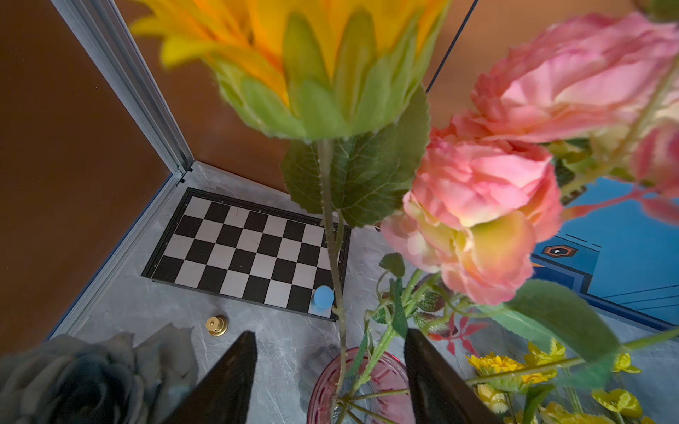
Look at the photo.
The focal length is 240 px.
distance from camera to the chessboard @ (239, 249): 40.7 centimetres
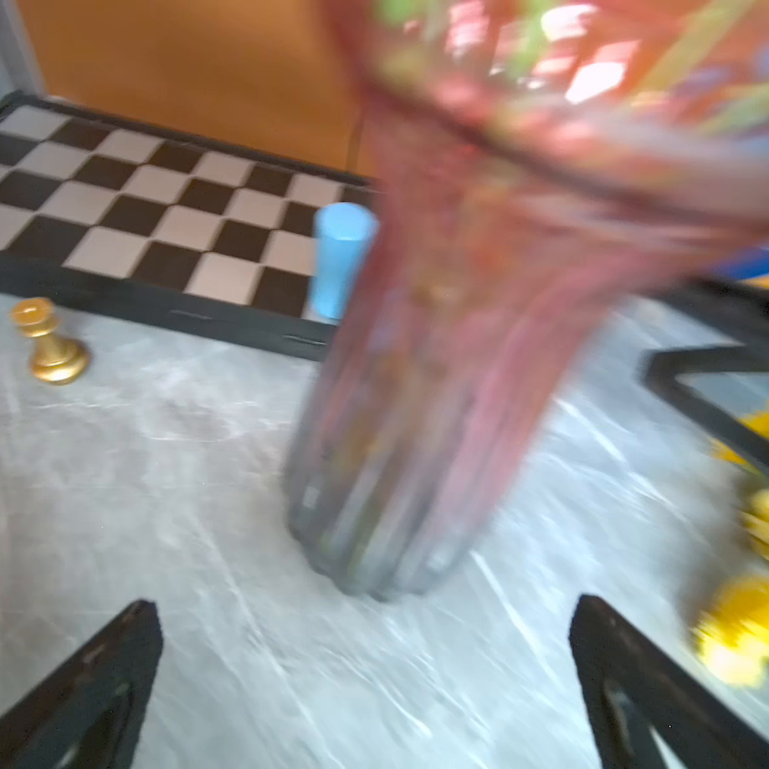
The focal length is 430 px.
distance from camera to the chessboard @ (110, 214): 27.9 centimetres
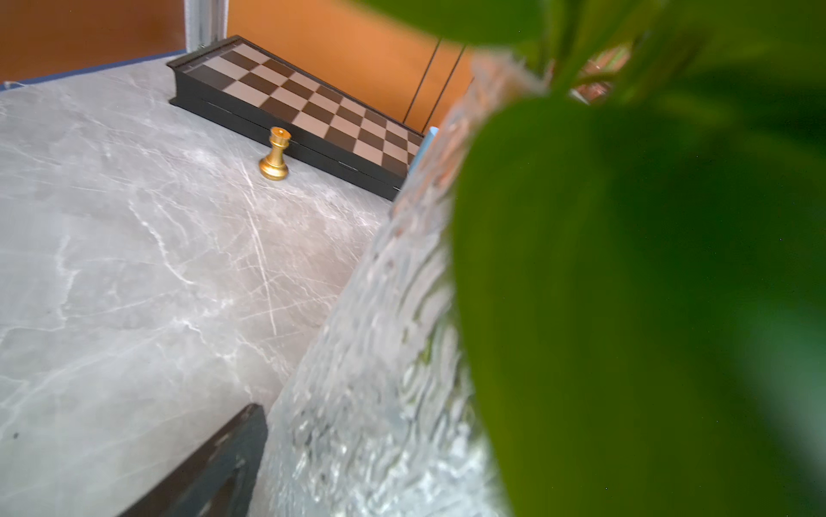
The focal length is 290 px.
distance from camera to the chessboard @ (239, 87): 31.7 centimetres
